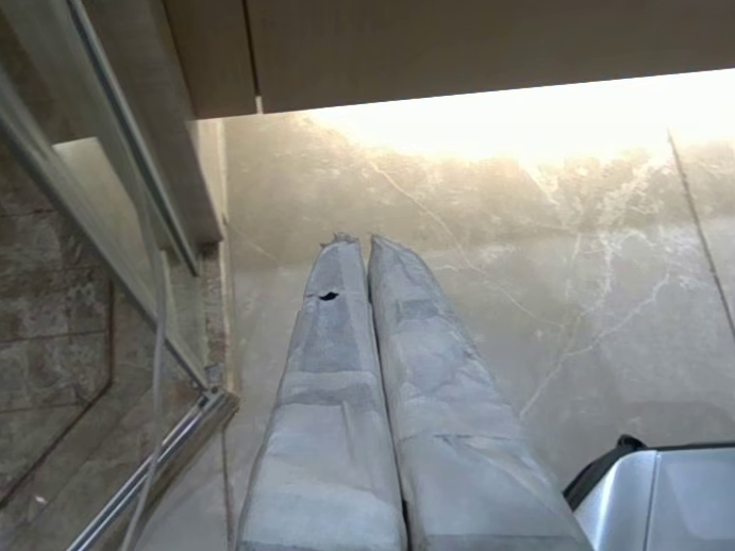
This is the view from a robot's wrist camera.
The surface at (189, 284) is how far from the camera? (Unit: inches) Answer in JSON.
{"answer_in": 28.3}
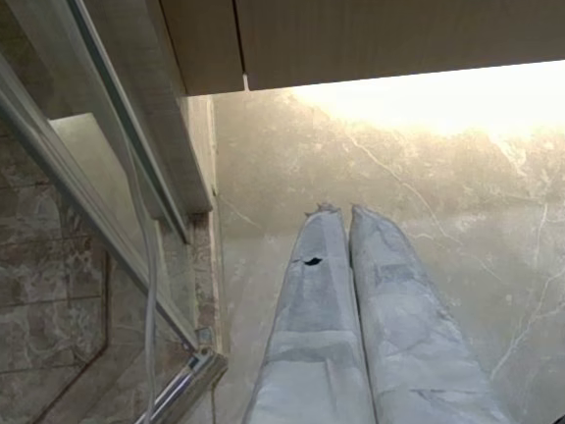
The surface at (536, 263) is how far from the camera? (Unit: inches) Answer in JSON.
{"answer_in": 29.9}
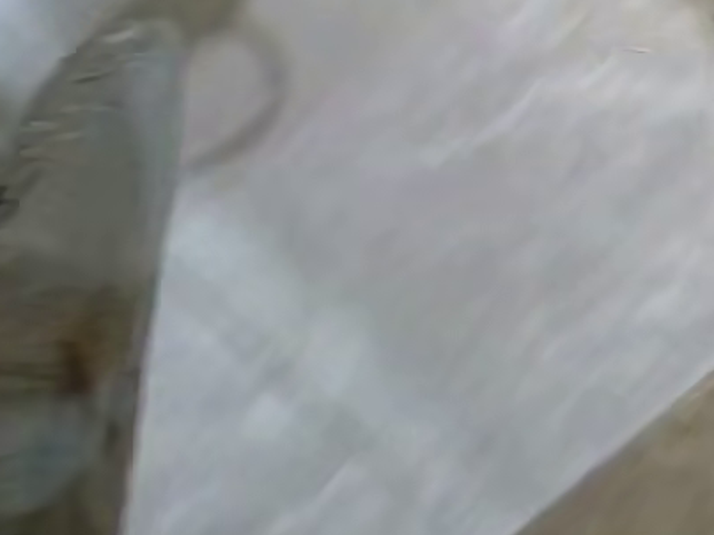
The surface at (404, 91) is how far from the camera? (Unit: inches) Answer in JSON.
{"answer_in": 24.4}
